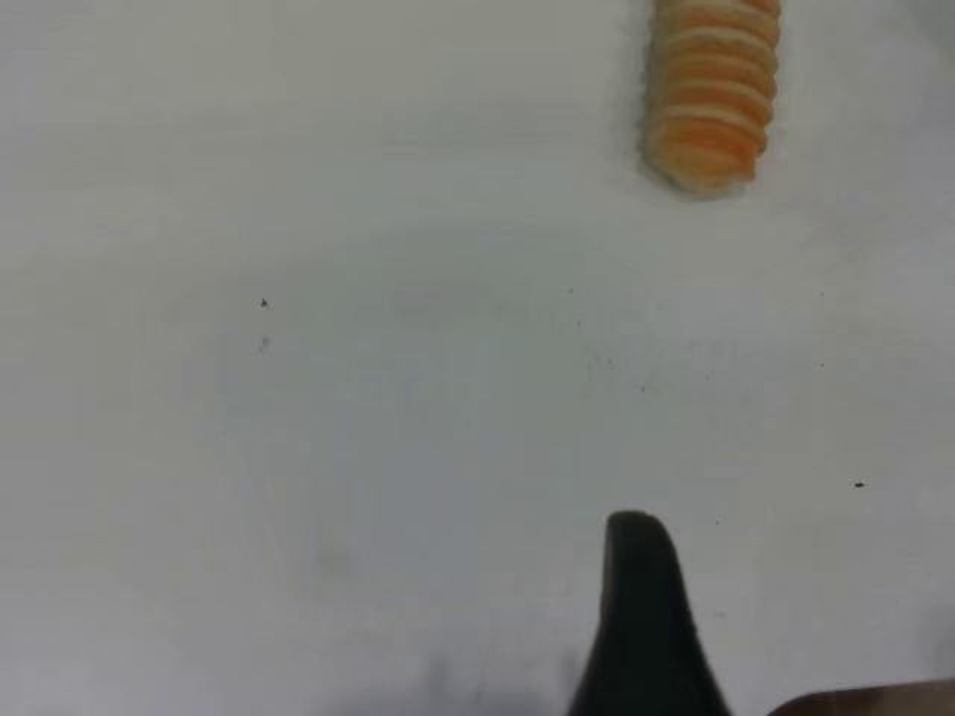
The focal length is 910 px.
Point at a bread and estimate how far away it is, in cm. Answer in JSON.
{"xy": [714, 93], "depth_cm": 44.7}
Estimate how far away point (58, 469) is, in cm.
43.3
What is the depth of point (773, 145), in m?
0.485
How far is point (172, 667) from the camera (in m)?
0.403
